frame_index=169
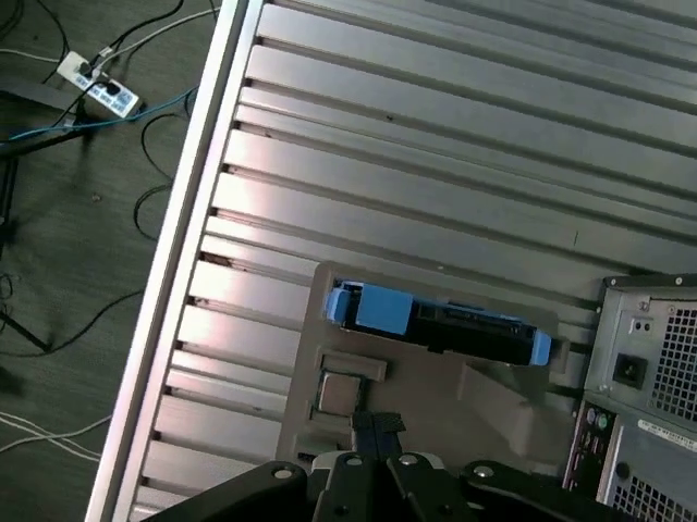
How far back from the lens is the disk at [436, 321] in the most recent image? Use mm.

224 mm

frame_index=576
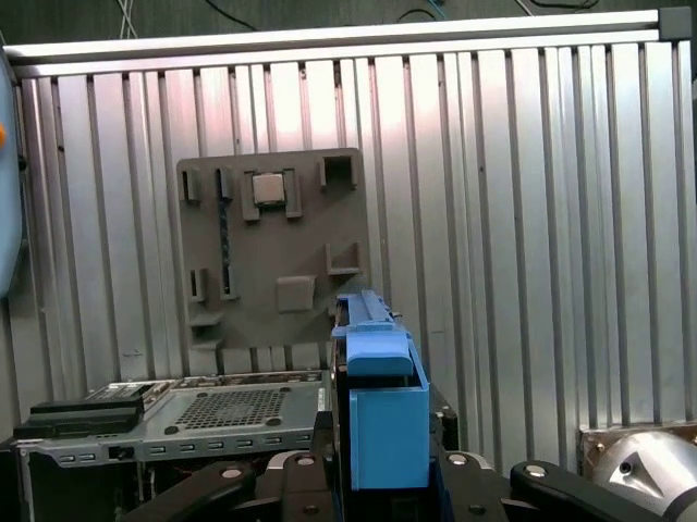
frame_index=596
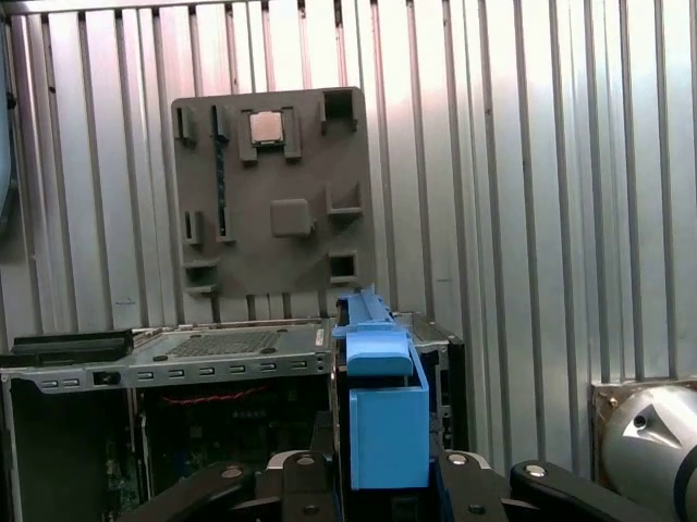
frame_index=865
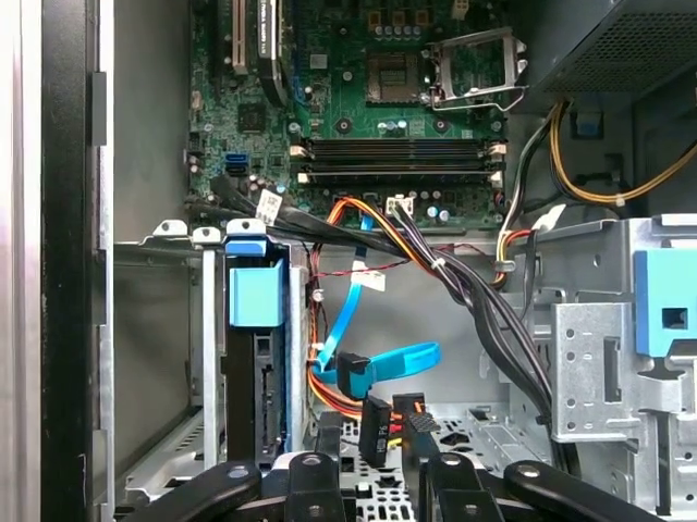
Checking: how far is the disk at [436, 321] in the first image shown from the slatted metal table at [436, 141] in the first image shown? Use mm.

219 mm

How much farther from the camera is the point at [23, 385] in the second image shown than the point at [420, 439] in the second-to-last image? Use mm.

382 mm

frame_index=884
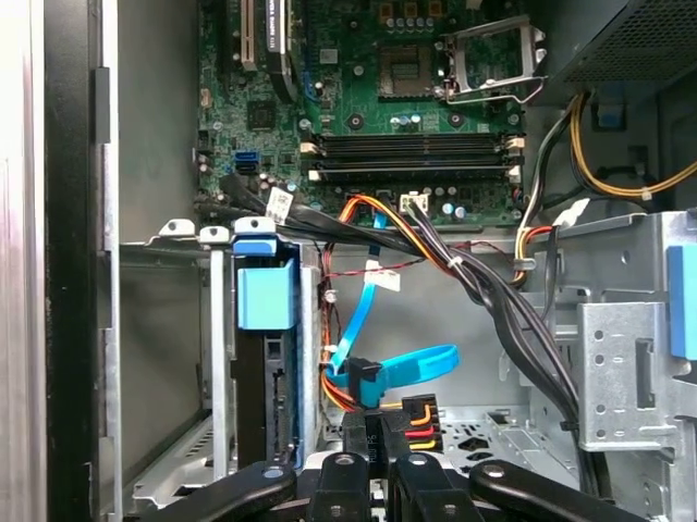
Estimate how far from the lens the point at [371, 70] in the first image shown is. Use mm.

395 mm

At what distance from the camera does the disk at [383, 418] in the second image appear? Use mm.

111 mm

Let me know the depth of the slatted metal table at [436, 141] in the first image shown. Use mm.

389 mm

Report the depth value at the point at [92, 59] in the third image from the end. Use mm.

470 mm

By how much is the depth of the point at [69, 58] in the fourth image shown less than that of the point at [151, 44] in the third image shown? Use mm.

294 mm

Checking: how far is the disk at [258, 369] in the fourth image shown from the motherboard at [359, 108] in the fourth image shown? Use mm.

224 mm

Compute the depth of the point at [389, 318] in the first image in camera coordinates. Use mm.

219 mm

